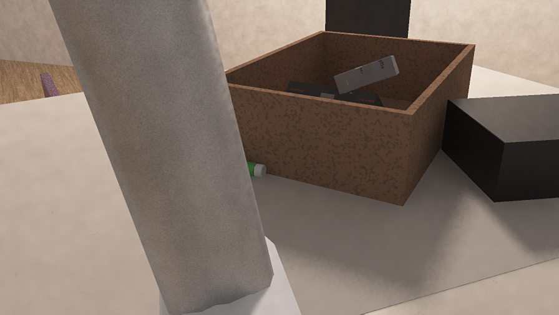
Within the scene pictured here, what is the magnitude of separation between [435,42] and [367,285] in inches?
22.42

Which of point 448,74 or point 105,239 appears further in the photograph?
point 448,74

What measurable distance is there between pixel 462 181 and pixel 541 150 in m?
0.109

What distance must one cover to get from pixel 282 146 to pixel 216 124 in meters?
0.460

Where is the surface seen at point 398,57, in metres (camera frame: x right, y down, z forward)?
(0.225, -0.189, 0.953)

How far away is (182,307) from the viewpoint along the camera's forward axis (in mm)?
254

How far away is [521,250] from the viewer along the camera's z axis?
1.759 ft

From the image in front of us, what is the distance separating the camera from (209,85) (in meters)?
0.214

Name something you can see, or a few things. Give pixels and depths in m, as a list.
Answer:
- box (366, 74): 0.700 m

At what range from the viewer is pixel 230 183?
0.765ft

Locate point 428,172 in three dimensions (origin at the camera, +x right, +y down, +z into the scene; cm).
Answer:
(20.9, 2.1, 70.5)

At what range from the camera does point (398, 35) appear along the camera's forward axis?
1924mm

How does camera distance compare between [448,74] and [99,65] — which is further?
[448,74]

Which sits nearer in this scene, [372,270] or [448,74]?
[372,270]

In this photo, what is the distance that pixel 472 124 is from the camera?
0.669 m

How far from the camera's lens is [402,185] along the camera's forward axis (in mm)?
613

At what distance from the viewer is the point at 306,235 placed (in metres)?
0.568

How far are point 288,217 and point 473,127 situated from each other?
27.8cm
